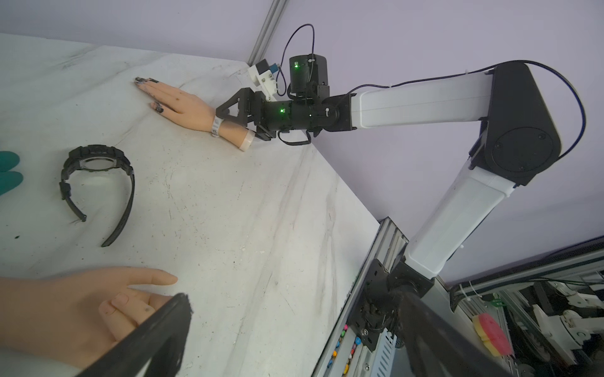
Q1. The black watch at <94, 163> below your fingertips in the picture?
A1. No.

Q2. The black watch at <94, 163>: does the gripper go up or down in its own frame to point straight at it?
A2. For pointing at the black watch at <94, 163>, the required vertical shift in gripper coordinates is down.

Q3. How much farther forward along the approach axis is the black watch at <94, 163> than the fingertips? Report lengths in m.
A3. To be level with the black watch at <94, 163>, the gripper must still advance 0.233 meters.

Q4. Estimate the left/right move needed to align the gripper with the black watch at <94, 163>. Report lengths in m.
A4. I need to move sideways to line up with the black watch at <94, 163>, and the move is 0.300 meters left.

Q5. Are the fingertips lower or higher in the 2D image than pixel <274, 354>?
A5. The fingertips are higher in the 2D image.

